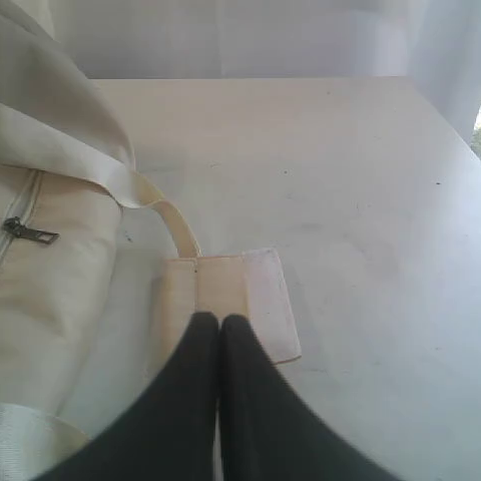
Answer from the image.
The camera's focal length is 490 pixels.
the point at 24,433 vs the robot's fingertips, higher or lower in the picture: lower
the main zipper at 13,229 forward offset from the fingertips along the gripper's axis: 18.9cm
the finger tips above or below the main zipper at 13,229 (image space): below
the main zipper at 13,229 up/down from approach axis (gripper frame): 4.3cm down
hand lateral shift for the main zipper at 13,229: 12.7cm to the left
